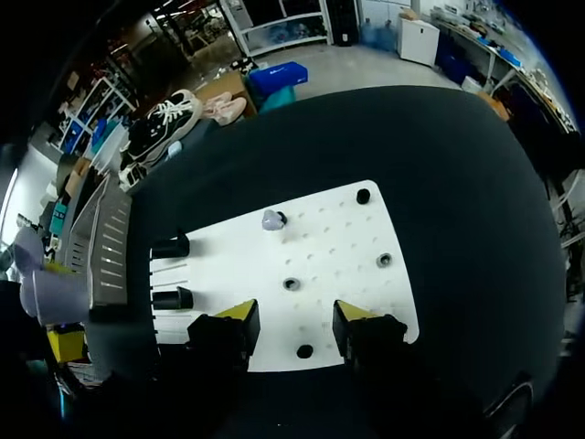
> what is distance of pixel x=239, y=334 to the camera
About 7.7 cm from the camera.
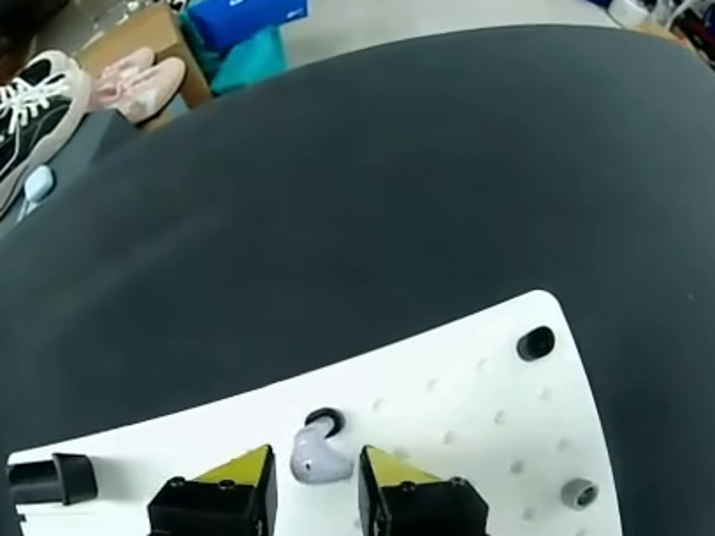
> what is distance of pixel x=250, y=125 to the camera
About 19.2 cm from the camera.
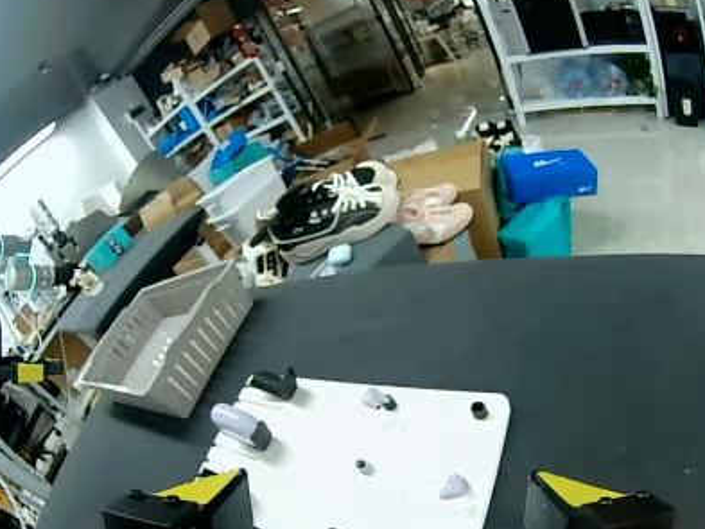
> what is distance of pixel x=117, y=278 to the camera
About 148.6 cm from the camera.
